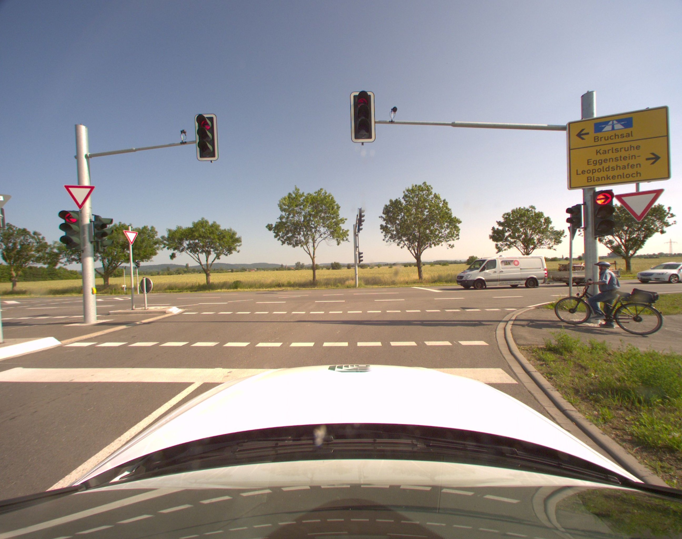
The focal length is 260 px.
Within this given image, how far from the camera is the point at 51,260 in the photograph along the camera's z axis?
3728cm

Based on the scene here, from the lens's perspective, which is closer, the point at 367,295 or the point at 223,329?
the point at 223,329

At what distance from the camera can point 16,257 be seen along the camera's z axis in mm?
37594

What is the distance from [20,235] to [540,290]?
60241mm

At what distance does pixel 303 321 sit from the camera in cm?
766

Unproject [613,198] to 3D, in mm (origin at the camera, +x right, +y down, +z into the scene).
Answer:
(6991, -1780, 6664)

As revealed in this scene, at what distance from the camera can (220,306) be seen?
38.1 ft

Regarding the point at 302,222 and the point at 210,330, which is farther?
the point at 302,222

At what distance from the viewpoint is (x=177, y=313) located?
975cm

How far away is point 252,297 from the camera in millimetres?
16598

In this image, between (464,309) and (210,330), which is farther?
(464,309)

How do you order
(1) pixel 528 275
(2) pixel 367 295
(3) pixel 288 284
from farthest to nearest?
(3) pixel 288 284, (1) pixel 528 275, (2) pixel 367 295

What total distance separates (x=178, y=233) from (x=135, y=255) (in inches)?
331

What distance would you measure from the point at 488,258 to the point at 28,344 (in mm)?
20769

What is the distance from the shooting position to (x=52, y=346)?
5.41m

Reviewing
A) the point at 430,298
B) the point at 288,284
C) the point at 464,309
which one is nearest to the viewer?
the point at 464,309

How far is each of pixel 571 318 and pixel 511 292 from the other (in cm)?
869

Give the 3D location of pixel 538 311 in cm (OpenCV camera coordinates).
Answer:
(633, 140, 839)

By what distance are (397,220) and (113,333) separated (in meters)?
30.7

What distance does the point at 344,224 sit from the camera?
3368cm

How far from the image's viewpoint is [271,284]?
3345cm

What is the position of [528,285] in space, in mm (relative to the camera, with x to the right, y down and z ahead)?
(12680, 1211, 17663)

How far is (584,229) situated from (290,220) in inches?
1598
